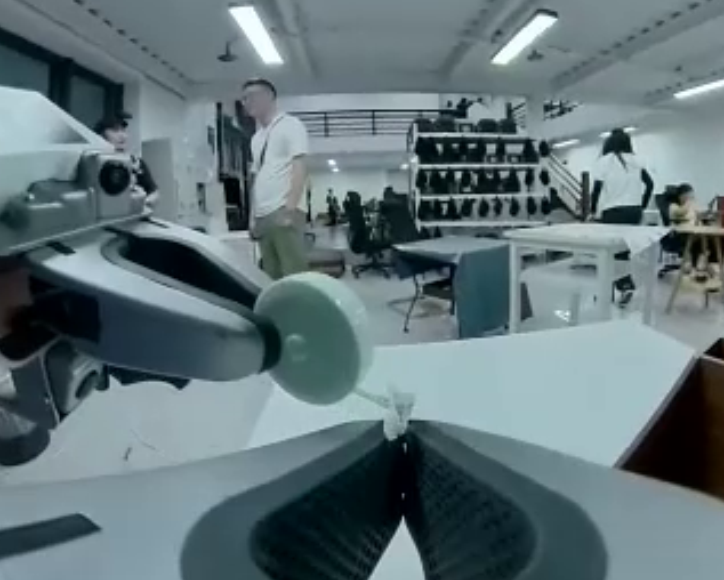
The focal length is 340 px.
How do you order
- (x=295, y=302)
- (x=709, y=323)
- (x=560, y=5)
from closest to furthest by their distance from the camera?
(x=295, y=302)
(x=709, y=323)
(x=560, y=5)

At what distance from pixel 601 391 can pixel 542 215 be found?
504.1 cm

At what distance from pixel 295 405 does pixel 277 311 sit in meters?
0.323

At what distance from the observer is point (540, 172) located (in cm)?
448.2

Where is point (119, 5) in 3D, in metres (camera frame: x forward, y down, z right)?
(2.287, -2.512, -2.334)

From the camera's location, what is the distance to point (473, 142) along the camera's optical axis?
4386mm

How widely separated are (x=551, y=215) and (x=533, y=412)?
5.233m

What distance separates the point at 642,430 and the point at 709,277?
10.672ft

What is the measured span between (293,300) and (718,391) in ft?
0.934

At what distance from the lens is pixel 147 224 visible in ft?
0.573

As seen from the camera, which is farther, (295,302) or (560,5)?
(560,5)

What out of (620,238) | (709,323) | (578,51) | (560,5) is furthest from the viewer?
(578,51)

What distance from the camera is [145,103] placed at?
11.998 feet

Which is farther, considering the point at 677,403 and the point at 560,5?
the point at 560,5

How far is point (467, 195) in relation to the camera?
4556mm

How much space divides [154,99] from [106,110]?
62.5 cm

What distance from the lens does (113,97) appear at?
3488 millimetres

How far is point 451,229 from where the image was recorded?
4743 mm

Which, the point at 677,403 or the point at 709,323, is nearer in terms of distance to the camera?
the point at 677,403

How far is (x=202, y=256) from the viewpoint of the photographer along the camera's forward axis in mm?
170

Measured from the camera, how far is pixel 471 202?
15.086ft

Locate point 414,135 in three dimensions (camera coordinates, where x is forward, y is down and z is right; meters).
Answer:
(4.351, -2.080, 0.683)

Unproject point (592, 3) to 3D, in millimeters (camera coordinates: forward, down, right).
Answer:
(2220, -2735, 2156)
